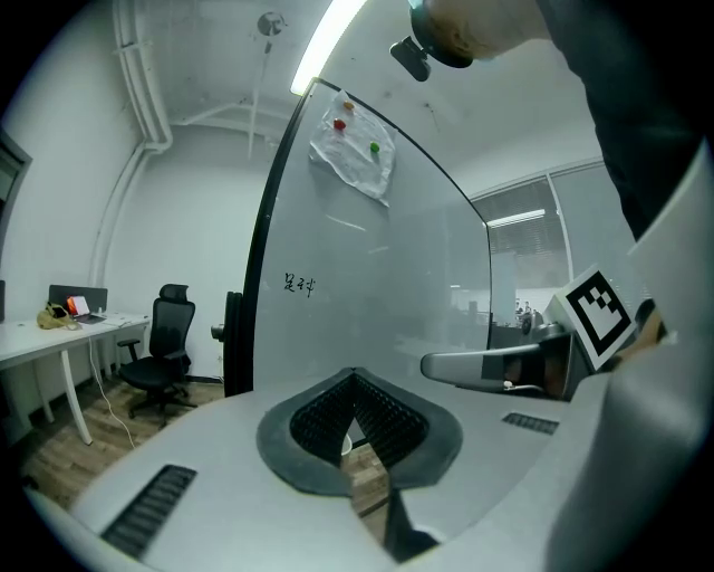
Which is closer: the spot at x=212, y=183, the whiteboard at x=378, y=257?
whiteboard at x=378, y=257

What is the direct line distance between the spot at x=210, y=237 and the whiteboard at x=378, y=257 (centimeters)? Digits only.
219.4

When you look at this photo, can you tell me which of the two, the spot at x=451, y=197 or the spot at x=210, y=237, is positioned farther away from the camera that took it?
spot at x=210, y=237

